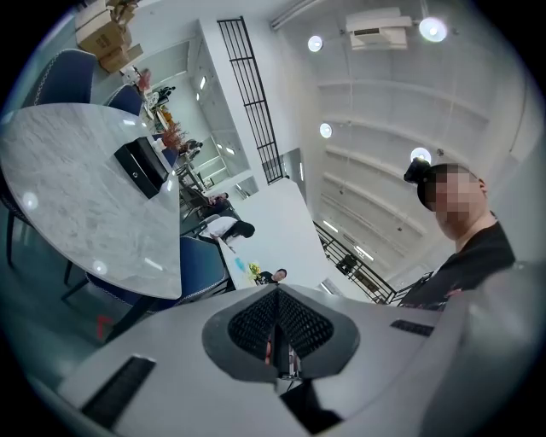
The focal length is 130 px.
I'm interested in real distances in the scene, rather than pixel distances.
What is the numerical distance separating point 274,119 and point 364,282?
6107 millimetres

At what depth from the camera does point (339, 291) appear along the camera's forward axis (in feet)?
9.988

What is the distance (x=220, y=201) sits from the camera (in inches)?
130.31

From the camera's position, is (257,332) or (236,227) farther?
(236,227)

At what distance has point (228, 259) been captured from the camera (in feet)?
3.844

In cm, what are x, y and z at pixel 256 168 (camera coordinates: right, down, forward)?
(-65.8, -182.9, 443.3)

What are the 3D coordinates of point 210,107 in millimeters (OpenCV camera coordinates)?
(-2322, -4028, 3509)

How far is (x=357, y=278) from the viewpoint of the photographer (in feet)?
11.571

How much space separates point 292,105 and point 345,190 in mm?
4150

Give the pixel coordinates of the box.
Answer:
(141, 166)

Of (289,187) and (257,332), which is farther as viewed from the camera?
(289,187)

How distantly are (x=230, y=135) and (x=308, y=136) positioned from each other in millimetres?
2954

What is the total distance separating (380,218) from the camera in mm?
4528

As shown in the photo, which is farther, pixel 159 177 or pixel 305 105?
pixel 305 105

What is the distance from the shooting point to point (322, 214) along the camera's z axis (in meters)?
7.394

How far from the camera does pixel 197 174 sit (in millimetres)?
5155

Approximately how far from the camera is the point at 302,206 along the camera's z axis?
3.926 meters

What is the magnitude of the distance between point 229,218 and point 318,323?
1786mm
